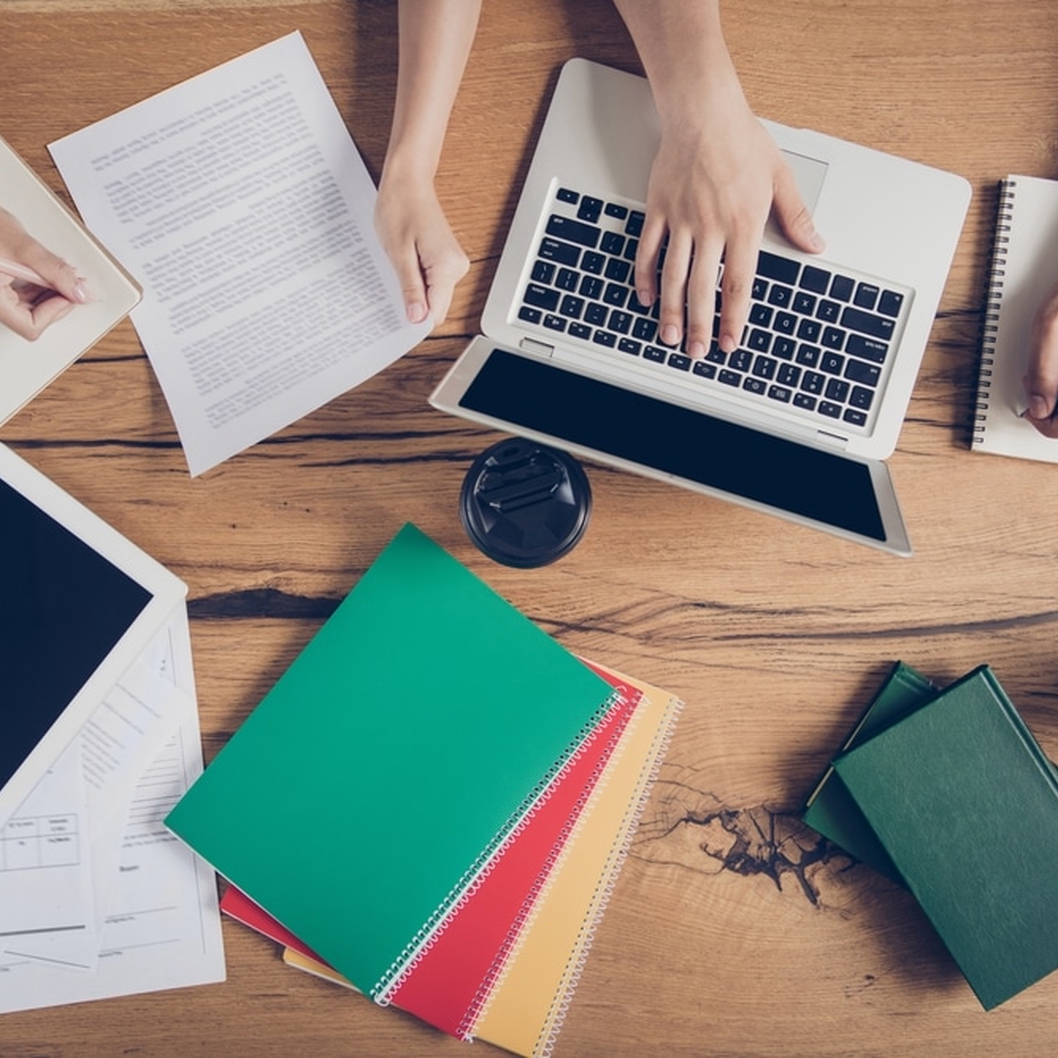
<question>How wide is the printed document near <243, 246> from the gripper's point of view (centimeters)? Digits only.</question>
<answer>19.2</answer>
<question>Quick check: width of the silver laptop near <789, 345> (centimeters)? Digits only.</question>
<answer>32.1</answer>
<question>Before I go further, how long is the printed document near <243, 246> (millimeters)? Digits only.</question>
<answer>275</answer>
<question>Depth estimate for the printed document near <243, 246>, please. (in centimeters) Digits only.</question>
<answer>97.9</answer>
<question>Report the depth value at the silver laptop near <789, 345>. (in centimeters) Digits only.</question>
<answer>94.2</answer>
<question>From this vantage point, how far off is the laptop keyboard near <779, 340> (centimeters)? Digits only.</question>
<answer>94.3</answer>
